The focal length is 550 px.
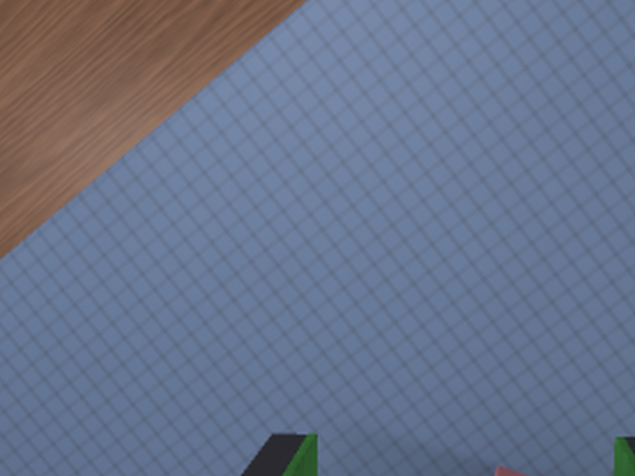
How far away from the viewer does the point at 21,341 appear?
298 millimetres

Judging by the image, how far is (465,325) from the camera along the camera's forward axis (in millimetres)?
228

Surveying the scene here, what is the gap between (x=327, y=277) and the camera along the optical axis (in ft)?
0.808

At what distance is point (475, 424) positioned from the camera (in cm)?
23.1

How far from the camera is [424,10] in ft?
0.722

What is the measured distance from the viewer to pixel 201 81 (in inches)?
48.48

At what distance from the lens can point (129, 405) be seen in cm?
28.4
